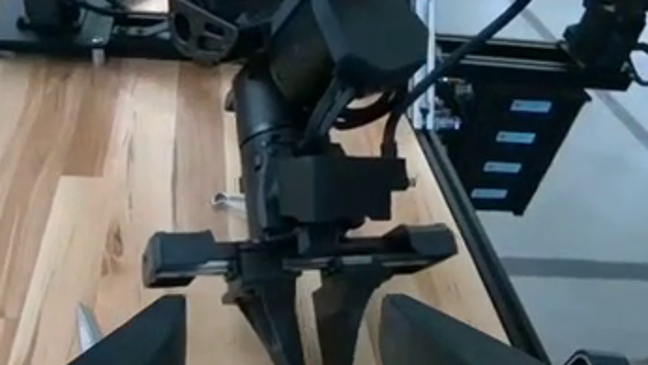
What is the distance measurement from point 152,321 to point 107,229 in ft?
1.184

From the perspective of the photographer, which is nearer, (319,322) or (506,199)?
(319,322)

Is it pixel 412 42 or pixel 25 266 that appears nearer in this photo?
pixel 412 42

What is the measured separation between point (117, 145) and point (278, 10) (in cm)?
21.8

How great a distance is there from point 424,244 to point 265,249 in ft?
0.280

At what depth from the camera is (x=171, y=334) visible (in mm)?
84

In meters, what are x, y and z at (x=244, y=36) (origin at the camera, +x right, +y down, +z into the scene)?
(-0.048, -0.086, 0.359)

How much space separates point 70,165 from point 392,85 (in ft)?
0.939

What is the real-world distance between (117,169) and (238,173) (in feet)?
0.329

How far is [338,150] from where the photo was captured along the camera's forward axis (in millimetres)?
341

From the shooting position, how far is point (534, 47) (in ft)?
2.454

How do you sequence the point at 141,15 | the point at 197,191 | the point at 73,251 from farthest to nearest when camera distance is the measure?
the point at 141,15 → the point at 197,191 → the point at 73,251

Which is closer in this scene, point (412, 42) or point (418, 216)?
point (412, 42)

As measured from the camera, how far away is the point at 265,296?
0.319 meters

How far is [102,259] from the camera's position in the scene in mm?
402

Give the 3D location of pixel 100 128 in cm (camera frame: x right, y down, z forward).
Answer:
(-19.8, -4.8, 52.0)

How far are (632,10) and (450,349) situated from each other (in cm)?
70.5

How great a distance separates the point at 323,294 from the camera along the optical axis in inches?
13.48

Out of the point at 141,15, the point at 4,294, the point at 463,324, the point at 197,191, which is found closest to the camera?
the point at 463,324

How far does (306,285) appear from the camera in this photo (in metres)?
0.426

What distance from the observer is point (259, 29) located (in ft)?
1.174

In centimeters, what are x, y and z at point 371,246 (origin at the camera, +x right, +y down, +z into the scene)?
(2.5, 3.5, 33.3)

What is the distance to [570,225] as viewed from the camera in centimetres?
200.0
